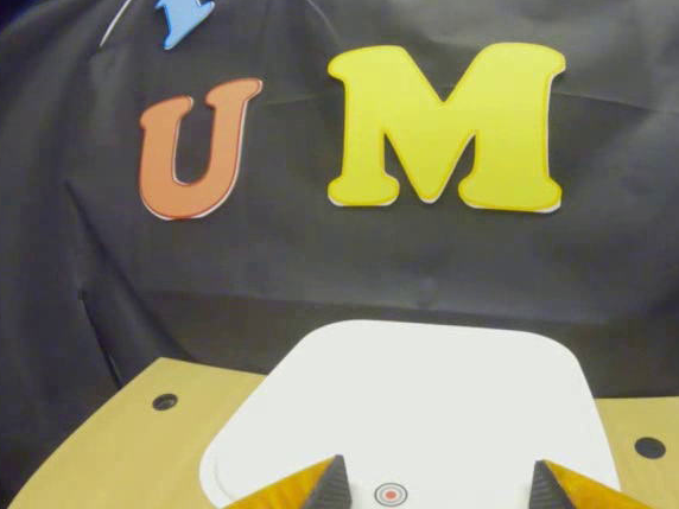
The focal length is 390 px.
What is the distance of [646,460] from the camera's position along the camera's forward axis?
31.8cm

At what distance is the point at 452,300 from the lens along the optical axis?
1.742 feet

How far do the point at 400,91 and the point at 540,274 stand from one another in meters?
0.368

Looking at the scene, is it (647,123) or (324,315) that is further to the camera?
(324,315)

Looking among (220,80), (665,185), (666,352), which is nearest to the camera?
(665,185)

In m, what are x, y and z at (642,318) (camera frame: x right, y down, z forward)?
(0.441, 0.090, 0.418)

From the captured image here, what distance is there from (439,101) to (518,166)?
0.156 m

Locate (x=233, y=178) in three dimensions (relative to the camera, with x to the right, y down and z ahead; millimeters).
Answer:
(-192, -155, 640)

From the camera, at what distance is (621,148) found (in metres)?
0.395

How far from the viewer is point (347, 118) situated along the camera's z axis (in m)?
0.550

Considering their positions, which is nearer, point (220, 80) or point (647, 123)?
point (647, 123)

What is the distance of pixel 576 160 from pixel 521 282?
0.216 metres

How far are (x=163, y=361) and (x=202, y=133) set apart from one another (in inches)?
21.27

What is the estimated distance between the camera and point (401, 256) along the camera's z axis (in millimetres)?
551

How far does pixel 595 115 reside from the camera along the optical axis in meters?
0.405

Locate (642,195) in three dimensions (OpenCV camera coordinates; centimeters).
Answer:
(39.6, -11.7, 38.9)

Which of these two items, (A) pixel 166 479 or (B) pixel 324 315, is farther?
(B) pixel 324 315

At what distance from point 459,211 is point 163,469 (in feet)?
2.012

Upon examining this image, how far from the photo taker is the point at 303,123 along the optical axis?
1.903ft

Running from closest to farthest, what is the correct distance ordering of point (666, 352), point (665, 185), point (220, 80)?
point (665, 185) < point (666, 352) < point (220, 80)

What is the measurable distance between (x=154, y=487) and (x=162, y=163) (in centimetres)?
64.4

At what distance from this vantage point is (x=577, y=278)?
45.1 centimetres

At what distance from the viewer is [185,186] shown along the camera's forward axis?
680 millimetres
